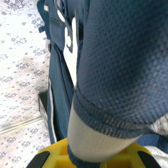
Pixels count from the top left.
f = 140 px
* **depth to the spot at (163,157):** 19.6 centimeters
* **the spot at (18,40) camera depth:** 45.1 centimeters
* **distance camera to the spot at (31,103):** 77.5 centimeters
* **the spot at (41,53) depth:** 53.7 centimeters
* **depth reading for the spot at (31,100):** 75.3 centimeters
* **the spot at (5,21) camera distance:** 39.0 centimeters
